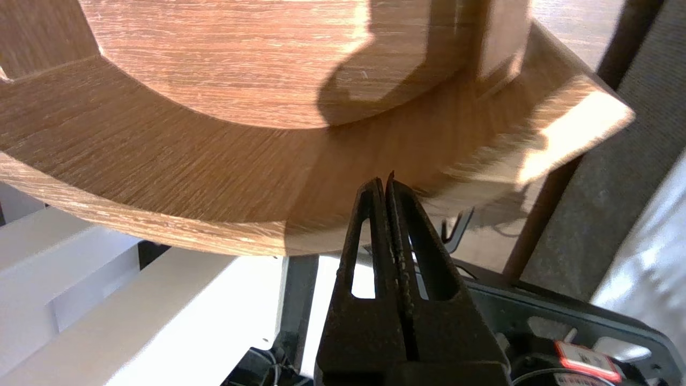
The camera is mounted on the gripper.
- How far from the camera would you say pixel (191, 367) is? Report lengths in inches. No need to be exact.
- 9 in.
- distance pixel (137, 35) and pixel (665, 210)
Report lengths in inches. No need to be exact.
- 20 in.
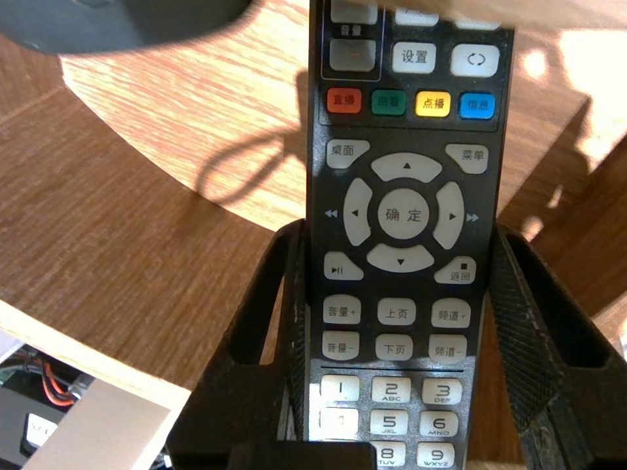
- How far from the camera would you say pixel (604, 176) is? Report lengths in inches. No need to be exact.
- 6 in.
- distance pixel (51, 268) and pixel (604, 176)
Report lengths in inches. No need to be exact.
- 9 in.
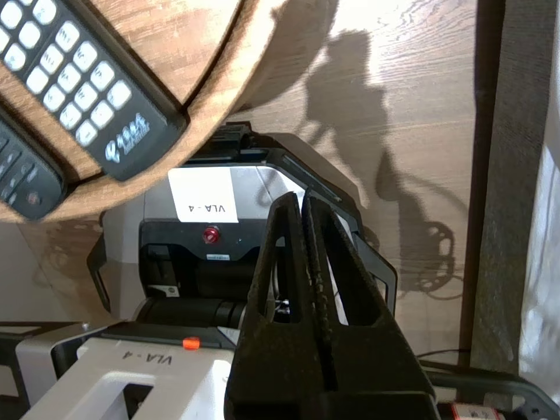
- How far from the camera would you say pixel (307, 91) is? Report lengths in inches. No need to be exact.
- 30 in.
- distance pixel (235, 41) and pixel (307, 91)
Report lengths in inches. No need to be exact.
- 24 in.
